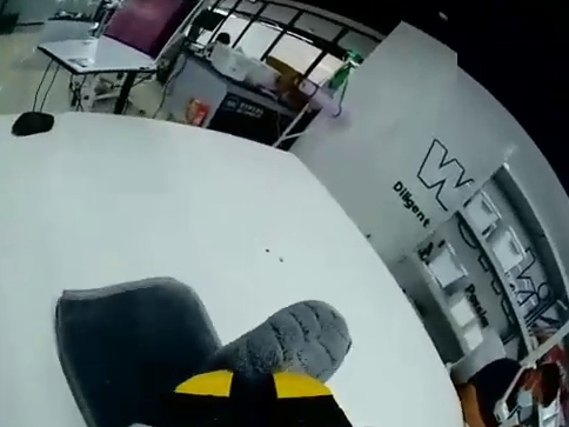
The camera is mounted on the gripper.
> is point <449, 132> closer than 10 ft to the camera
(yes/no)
Yes
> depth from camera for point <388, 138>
Approximately 7.8 ft
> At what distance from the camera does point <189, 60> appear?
Approximately 7.1 ft
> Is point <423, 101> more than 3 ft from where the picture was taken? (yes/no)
Yes
